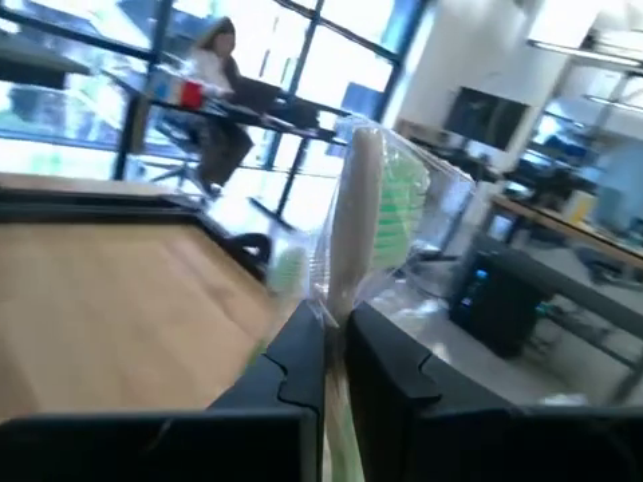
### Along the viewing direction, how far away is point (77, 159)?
2882 millimetres

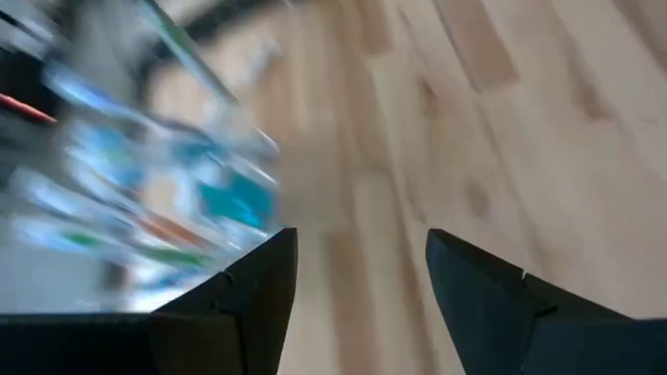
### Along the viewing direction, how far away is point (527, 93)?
302 millimetres

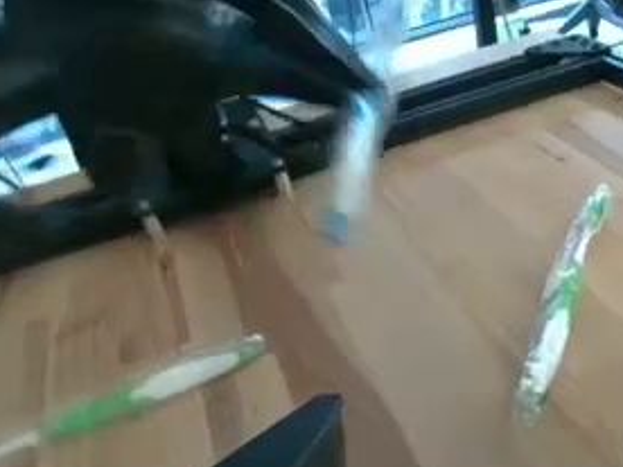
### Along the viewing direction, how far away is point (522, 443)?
315 millimetres

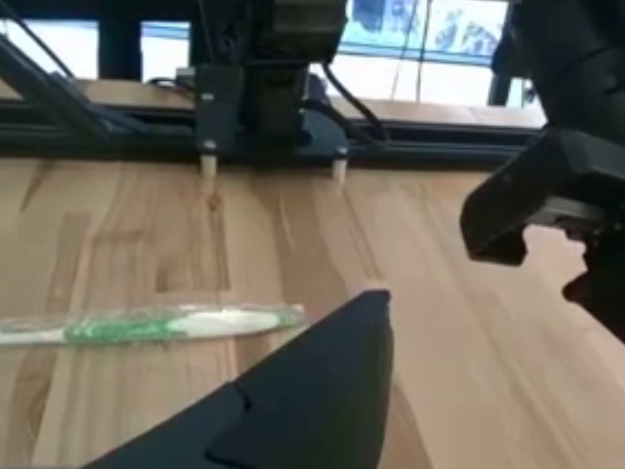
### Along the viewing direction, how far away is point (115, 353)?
416 millimetres

